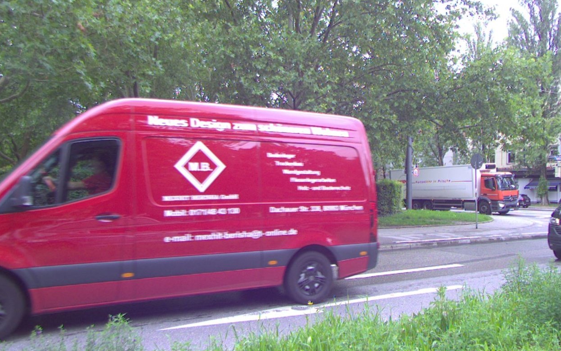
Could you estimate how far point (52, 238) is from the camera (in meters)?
4.69

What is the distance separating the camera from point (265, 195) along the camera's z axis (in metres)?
5.71

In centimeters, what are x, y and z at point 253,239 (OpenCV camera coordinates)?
(-34, 76, 558)

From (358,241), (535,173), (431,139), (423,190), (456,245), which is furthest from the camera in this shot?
(431,139)

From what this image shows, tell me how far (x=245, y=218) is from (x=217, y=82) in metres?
12.3

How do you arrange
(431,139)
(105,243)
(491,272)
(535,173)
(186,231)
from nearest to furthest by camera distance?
(105,243) < (186,231) < (491,272) < (535,173) < (431,139)

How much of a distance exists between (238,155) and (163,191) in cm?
101

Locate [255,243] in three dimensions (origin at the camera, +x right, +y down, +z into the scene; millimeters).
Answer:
(-312, 815, 5585)

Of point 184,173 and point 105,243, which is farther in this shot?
point 184,173

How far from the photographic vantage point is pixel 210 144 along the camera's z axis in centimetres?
554

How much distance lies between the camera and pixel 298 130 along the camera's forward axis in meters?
6.08

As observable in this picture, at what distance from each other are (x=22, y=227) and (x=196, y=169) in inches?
73.3

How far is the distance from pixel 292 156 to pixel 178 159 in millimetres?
1511

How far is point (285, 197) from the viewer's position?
5.90m

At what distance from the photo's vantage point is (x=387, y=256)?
6.51 meters

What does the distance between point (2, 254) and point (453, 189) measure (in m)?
33.8

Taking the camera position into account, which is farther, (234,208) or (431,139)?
(431,139)

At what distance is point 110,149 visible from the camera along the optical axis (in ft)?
16.6

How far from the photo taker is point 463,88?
17784 millimetres

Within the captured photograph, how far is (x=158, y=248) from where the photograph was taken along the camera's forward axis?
510 centimetres

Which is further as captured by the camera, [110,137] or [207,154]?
[207,154]

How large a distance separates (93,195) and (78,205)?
20 cm

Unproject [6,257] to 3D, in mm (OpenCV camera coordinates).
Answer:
(-2683, 774, 4470)
